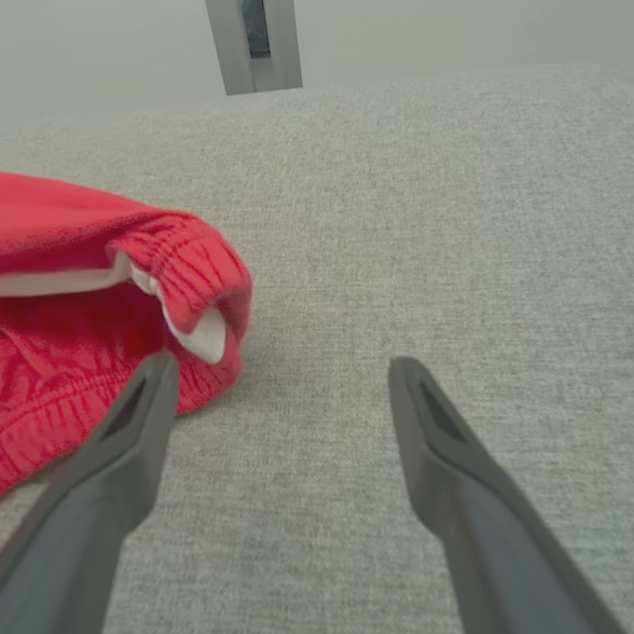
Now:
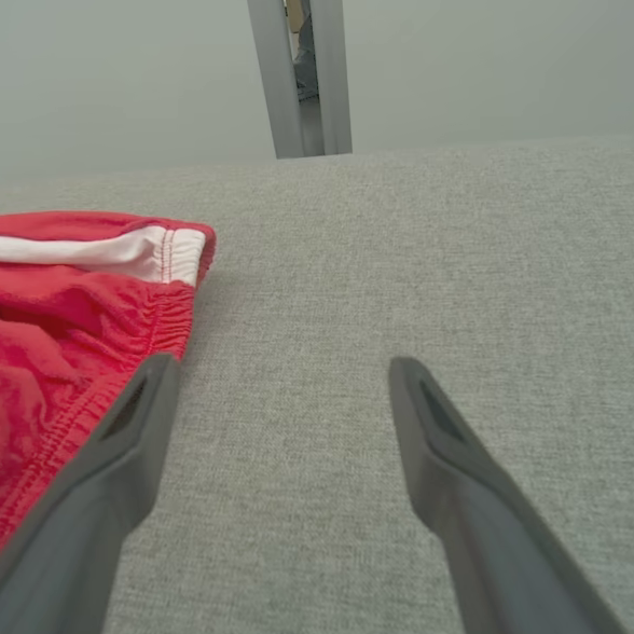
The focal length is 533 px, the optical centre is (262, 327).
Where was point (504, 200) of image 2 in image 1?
[429, 119]
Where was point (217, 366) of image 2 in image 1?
hidden
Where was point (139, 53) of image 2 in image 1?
out of view
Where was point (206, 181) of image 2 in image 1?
[151, 115]
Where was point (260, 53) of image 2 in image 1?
out of view
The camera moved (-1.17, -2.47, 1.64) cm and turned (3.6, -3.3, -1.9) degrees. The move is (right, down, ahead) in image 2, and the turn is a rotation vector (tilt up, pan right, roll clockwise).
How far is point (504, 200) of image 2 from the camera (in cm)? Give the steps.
Match in image 1: (429, 119)
Lens distortion: small
Corrected for the turn = (429, 119) rotated by (-3.6, 3.3, 1.9) degrees = (466, 159)
Parallax in y = 159 - 200 = -41 px
Pixels from centre = 159 - 327 = -168 px
Depth = (focal length × move down - pixels from centre × move ahead) / parallax = (533 × (-2.47) - (-168) × 1.64) / (-41) = (-1316.51 - (-275.52)) / (-41) = -1040.99 / (-41) = 25.4 cm
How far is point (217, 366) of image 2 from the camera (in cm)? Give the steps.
Match in image 1: hidden, so can't triangulate
Depth ≈ 19.4 cm
